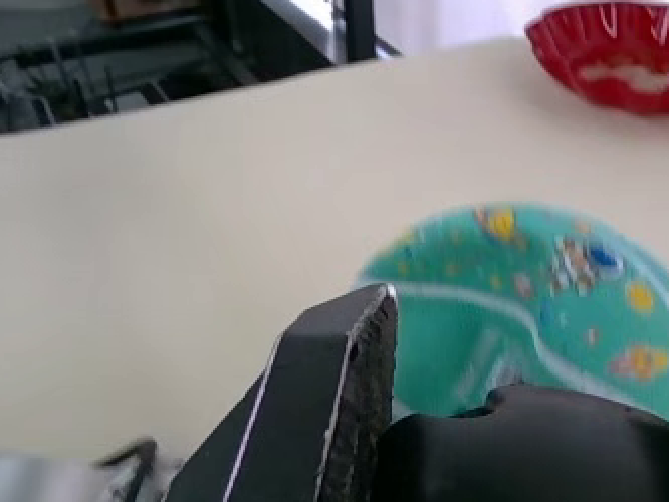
Identify whichever of the point at (641, 380) and the point at (471, 229) lies farther from the camera.
Answer:
point at (471, 229)
Identify whichever of the point at (304, 95) and the point at (477, 330) lies farther from the camera.
Answer:
point at (304, 95)
Identify whichever of the point at (316, 376) and the point at (87, 488) lies farther from the camera.
Answer:
point at (87, 488)
How far off is the point at (619, 89) from whoever took this picture? (Unit: metres) Digits only.
Answer:
0.711
Between the point at (471, 229) and the point at (619, 89), what's the distance? (Unit: metres) Digits only.
Answer:
0.454
